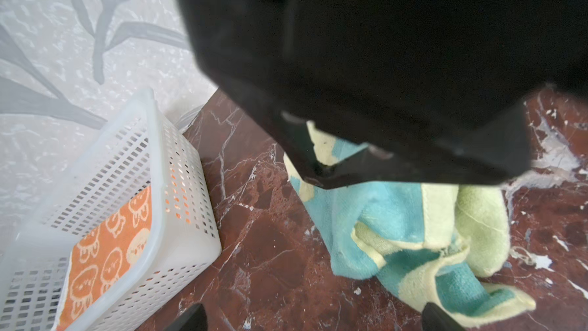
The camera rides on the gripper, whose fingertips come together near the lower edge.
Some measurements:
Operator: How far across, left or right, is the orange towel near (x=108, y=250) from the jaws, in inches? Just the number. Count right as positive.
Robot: -12.2
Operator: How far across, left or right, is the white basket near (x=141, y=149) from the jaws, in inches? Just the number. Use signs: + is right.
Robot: -10.5
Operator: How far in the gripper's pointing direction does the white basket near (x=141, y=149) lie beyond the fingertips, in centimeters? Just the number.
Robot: 27.8
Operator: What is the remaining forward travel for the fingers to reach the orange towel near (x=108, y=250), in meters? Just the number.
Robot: 0.205
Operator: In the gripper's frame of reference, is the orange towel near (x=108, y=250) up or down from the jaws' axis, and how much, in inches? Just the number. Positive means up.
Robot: -5.5
